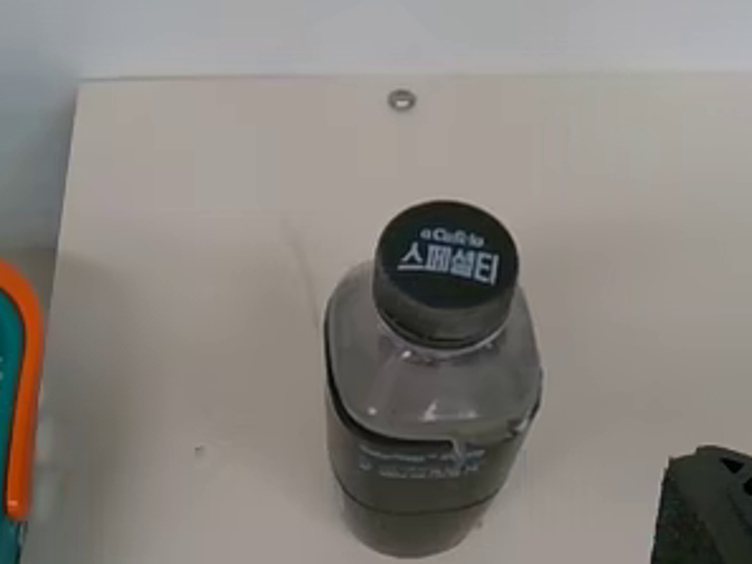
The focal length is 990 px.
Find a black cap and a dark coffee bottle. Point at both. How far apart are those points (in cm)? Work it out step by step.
Black cap: at (444, 259), depth ≈ 26.9 cm
Dark coffee bottle: at (426, 332), depth ≈ 27.1 cm
Difference in the image plane ≈ 2.0 cm
Depth difference = 27.1 - 26.9 = 0.2 cm
Distance = sqrt(difference in the image plane^2 + depth difference^2) = sqrt(2.0^2 + 0.2^2) = 2.0 cm
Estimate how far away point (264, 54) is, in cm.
50.7
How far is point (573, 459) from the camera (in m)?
0.421
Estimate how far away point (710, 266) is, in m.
0.471
